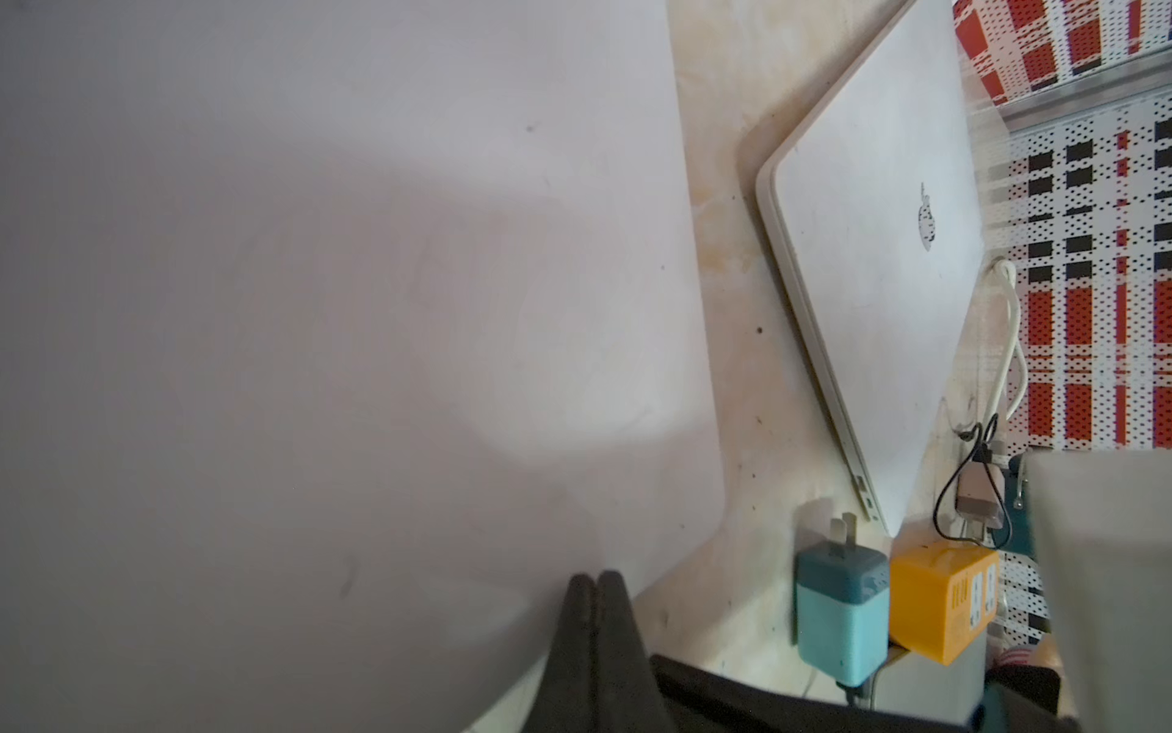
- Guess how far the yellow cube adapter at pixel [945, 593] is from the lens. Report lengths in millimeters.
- About 241 mm from the camera.
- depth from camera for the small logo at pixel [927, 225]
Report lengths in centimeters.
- I'd estimate 25.8 cm.
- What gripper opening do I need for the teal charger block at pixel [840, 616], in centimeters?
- Approximately 4.3 cm.
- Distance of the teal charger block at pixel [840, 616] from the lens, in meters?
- Looks like 0.173 m.
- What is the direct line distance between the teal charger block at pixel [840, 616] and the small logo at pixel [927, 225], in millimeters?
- 226 mm or so.
